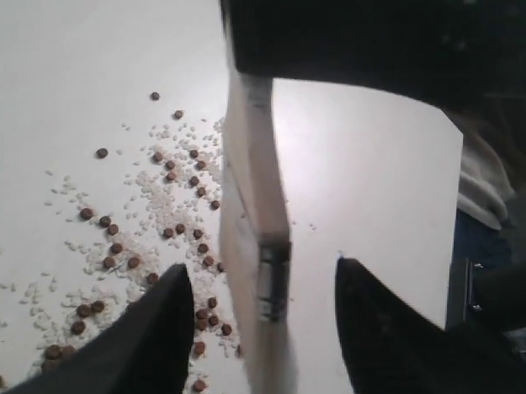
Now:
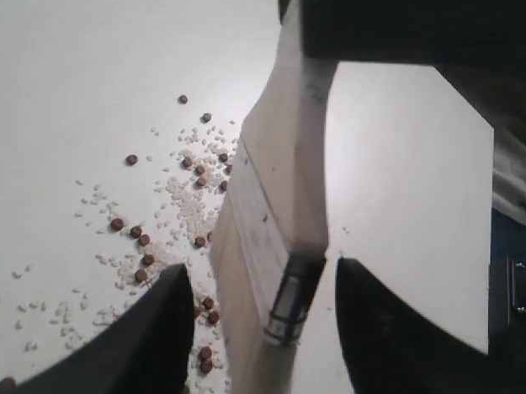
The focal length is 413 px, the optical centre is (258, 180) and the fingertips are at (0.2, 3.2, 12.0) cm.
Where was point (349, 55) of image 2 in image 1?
[279, 74]
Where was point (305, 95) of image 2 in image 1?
[249, 105]
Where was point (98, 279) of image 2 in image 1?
[67, 264]
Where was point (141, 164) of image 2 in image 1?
[111, 157]
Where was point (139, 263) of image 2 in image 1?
[107, 251]
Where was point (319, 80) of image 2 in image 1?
[259, 92]
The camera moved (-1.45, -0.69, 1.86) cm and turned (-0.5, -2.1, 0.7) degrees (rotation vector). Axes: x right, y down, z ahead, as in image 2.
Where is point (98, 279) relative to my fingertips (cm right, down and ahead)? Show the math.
Match in image 1: (67, 264)
Lens distortion: small
Without the rotation = (67, 264) rotated by (0.5, 2.1, -0.7) degrees = (86, 261)
Disparity in y = 261 − 279 = -18 px
Pixels from centre = 261 − 180 = 81 px
Depth = (focal length × move down − pixels from centre × move ahead) / disparity = (413 × (-0.69) − 81 × 1.86) / (-18) = (-284.97 − 150.66) / (-18) = -435.63 / (-18) = 24.2 cm
Right of the camera = (x − centre x) × depth / focal length = (98 − 258) × 24.2 / 413 = -9.4 cm
Down from the camera = (y − centre y) × depth / focal length = (279 − 180) × 24.2 / 413 = 5.8 cm
From the fingertips = (right, down, depth) − fingertips = (-9.4, 5.8, 24.2) − (0.2, 3.2, 12.0) = (-9.6, 2.6, 12.2) cm
Between the fingers? no
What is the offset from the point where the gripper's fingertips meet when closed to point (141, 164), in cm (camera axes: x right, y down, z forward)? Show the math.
Match in image 1: (111, 157)
Lens distortion: small, but the point shifts too little to triangulate reliably
Depth by eye ≈ 30.8 cm
Right of the camera = (x − centre x) × depth / focal length = (141 − 258) × 30.8 / 413 = -8.7 cm
Down from the camera = (y − centre y) × depth / focal length = (164 − 180) × 30.8 / 413 = -1.2 cm
From the fingertips = (right, down, depth) − fingertips = (-8.7, -1.2, 30.8) − (0.2, 3.2, 12.0) = (-8.9, -4.4, 18.8) cm
Between the fingers? no
